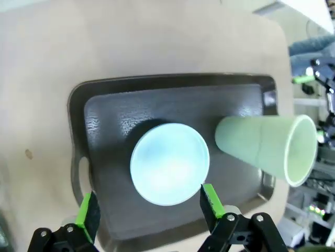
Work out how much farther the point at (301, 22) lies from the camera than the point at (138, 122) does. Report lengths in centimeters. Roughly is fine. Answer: 141
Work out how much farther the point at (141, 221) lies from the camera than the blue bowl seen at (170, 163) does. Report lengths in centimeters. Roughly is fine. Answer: 4
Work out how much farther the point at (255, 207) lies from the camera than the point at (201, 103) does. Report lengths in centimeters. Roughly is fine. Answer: 5
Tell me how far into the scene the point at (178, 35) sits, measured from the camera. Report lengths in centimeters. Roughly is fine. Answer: 29
